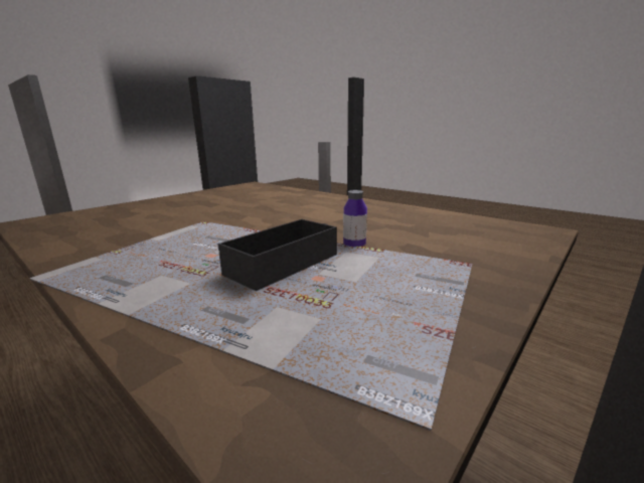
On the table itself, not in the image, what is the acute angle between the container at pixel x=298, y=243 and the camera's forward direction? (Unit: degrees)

41

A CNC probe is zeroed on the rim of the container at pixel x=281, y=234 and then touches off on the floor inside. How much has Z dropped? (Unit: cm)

5

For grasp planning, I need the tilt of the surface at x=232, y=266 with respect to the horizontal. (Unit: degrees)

90

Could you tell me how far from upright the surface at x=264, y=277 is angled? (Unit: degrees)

0

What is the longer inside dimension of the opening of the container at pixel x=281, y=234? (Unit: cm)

19

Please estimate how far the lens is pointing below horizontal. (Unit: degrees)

19

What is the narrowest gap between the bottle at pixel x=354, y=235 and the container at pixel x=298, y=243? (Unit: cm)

5

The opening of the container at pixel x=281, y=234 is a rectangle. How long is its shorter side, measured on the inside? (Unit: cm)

9

